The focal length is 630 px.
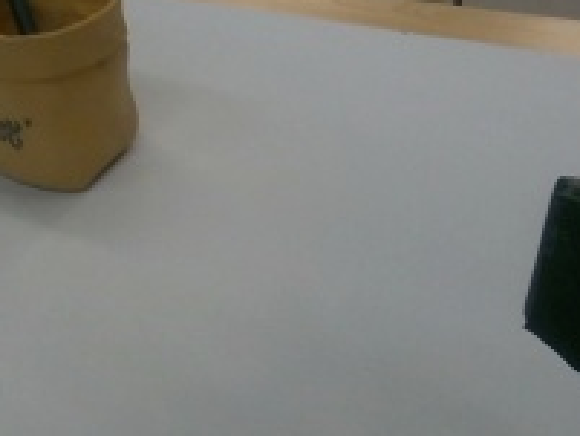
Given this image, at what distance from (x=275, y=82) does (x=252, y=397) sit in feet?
0.668

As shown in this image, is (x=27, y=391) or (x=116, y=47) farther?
(x=116, y=47)

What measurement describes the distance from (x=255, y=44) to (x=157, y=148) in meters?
0.124

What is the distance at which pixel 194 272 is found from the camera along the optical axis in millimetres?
241

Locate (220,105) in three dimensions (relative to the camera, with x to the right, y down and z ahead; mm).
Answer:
(-38, -60, 336)

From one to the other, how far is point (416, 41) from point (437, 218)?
16.5cm

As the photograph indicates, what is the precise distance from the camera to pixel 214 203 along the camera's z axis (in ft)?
0.895

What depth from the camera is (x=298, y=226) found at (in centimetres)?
26.4

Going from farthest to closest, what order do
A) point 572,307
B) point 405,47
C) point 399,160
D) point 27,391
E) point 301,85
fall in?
point 405,47
point 301,85
point 399,160
point 27,391
point 572,307

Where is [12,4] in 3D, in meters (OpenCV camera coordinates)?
(-0.123, -0.096, 0.262)

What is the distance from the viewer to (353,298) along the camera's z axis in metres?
0.236

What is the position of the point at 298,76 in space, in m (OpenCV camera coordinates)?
(0.003, -0.080, 0.362)

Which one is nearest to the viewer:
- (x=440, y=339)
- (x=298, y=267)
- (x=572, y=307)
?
(x=572, y=307)

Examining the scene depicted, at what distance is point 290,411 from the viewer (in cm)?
19.8

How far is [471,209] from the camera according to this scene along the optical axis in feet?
0.913

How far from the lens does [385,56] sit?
382mm

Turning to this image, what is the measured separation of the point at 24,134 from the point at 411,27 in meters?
0.299

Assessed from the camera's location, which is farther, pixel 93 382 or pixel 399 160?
pixel 399 160

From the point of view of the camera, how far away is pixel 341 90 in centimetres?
35.2

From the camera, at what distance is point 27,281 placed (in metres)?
0.231

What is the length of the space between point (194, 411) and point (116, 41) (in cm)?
15.2

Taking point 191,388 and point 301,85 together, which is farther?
point 301,85

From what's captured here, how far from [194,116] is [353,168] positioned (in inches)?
3.50
